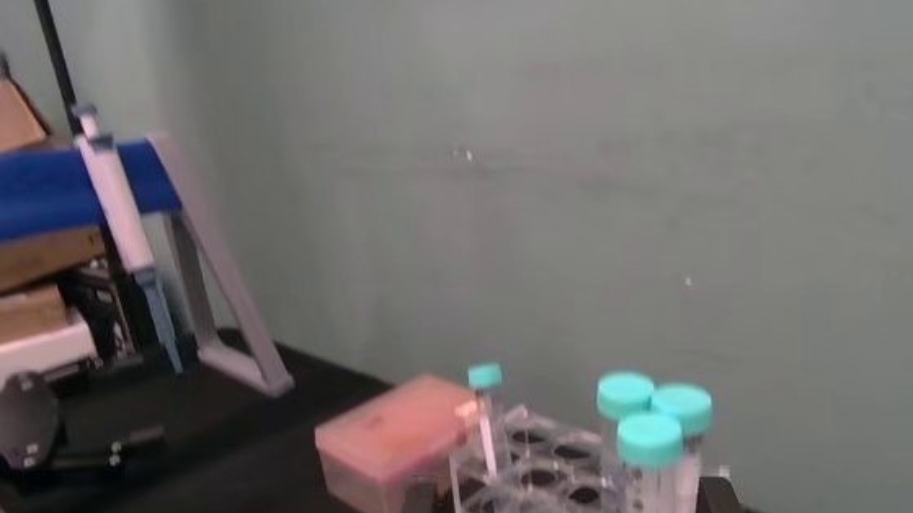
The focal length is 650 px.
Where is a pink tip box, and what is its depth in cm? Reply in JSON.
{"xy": [394, 443], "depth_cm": 46.9}
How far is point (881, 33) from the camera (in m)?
0.560
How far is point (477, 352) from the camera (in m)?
1.010
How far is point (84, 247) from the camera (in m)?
1.641
